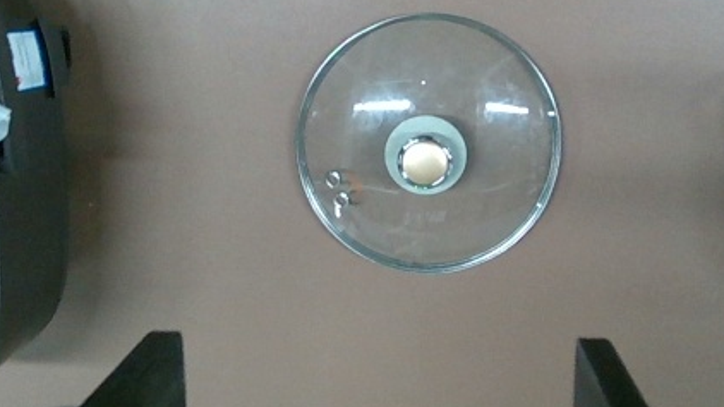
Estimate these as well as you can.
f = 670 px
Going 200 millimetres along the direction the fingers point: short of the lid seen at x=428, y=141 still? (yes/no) Yes
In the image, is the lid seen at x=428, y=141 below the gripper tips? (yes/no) No
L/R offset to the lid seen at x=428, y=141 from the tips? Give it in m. 0.014 metres right
